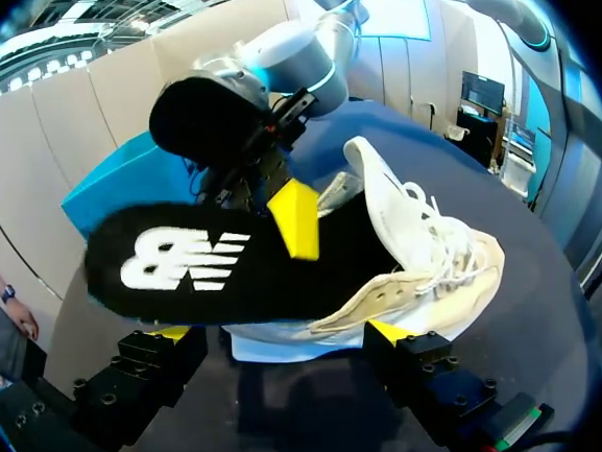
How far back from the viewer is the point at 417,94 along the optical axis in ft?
5.64

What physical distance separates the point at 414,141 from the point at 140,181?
23.59 inches

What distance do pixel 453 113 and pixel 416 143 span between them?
7.323ft

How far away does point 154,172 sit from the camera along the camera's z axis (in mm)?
285

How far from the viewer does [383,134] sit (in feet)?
1.72

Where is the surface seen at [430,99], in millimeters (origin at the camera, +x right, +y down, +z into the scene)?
(1367, -1331, 1739)

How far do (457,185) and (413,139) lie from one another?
0.22 metres

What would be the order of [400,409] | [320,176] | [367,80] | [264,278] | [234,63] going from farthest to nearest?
[367,80]
[320,176]
[234,63]
[400,409]
[264,278]

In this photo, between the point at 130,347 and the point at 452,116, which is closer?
the point at 130,347

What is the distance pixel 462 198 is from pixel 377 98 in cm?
201.8

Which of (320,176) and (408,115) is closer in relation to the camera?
(320,176)

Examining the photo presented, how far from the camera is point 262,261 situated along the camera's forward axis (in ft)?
0.31

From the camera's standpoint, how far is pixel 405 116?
65.5cm

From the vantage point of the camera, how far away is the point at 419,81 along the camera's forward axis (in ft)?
5.33

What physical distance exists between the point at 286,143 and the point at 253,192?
46 millimetres

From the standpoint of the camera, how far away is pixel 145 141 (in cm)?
54.5

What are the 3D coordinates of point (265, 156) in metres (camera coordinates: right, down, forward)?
(-0.023, -0.047, 0.142)

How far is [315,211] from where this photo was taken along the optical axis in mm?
123

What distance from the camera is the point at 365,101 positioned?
0.86 m

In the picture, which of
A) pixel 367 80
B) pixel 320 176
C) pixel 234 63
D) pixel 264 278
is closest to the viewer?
pixel 264 278

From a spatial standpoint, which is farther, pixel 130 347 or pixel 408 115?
pixel 408 115

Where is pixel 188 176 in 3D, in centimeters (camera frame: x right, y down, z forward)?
(-21.3, -9.7, 37.6)

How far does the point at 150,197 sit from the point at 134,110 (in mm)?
2330
